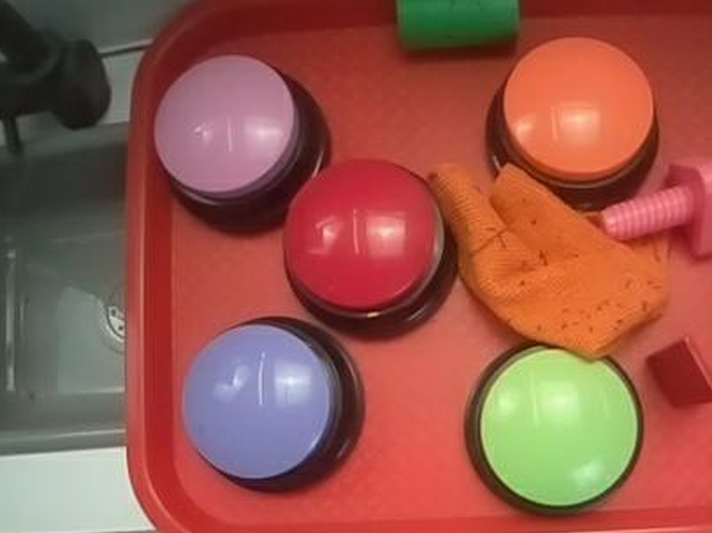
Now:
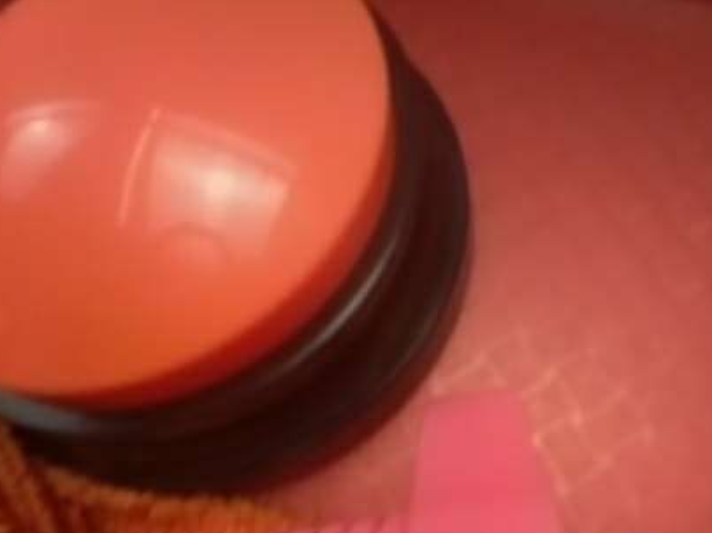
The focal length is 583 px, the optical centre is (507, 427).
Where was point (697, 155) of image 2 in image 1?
[707, 75]
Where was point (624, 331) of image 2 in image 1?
[702, 137]
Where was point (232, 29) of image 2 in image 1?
[602, 75]
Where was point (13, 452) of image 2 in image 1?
[565, 203]
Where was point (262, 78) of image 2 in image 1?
[617, 87]
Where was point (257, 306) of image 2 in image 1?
[638, 141]
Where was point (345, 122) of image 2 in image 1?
[641, 94]
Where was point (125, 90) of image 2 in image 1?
[582, 97]
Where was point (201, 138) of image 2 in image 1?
[609, 105]
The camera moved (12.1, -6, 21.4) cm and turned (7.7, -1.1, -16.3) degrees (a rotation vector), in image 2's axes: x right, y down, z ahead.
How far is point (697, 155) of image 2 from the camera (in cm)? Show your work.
Match in image 1: (707, 75)
Lens distortion: too large to triangulate
Depth: about 10.1 cm
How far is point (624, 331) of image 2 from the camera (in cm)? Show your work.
Match in image 1: (702, 137)
Lens distortion: too large to triangulate
Depth: about 9.4 cm
